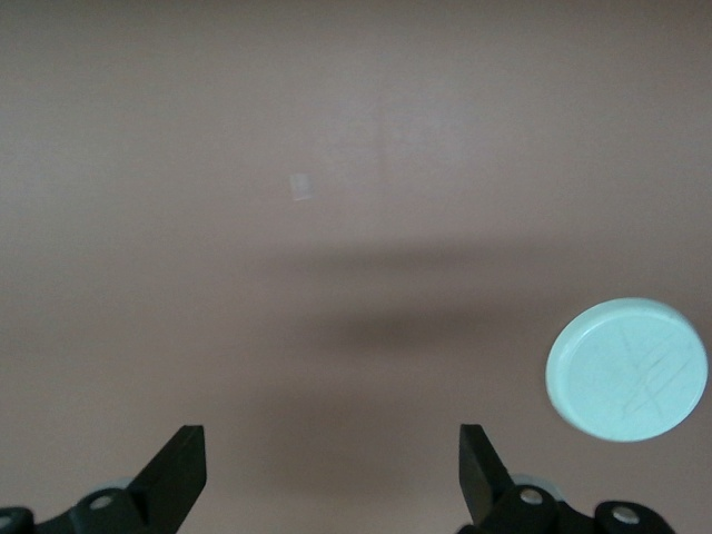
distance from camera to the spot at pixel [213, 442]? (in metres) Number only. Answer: 0.593
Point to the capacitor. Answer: No capacitor in this image
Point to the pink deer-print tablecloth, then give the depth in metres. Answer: Can't see any pink deer-print tablecloth
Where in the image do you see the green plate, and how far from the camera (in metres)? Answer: [629, 371], 0.498 m
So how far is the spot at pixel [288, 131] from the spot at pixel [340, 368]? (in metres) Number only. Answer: 0.297
